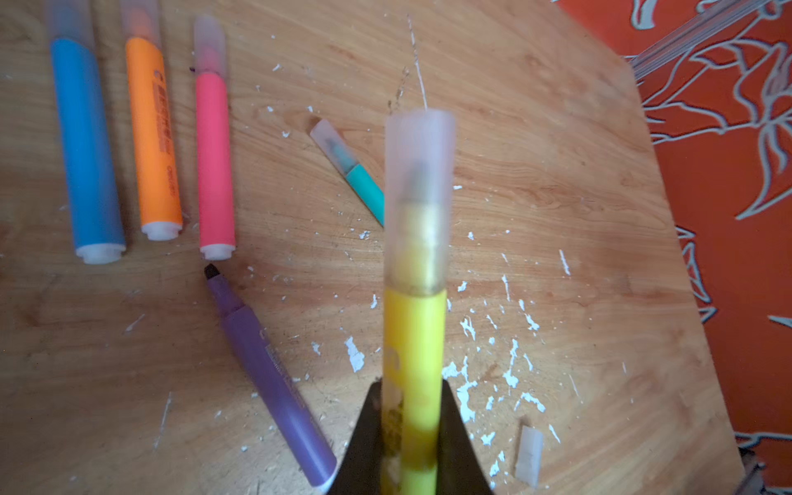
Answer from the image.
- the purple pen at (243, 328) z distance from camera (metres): 0.139
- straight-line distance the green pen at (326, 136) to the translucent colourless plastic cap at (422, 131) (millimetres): 153
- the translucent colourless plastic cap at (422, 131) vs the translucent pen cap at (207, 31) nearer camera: translucent colourless plastic cap
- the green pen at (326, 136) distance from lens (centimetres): 18.9
